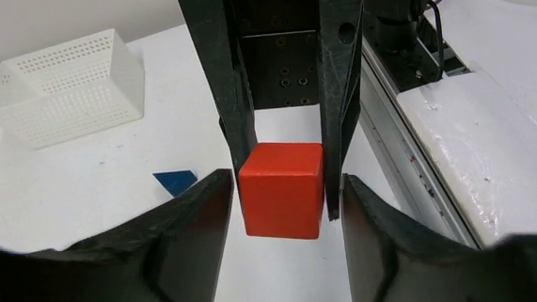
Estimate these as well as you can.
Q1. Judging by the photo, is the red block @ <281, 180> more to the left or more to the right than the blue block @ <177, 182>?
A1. right

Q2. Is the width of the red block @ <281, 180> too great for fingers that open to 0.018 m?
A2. yes

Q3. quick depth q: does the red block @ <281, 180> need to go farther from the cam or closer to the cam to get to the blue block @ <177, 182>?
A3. farther

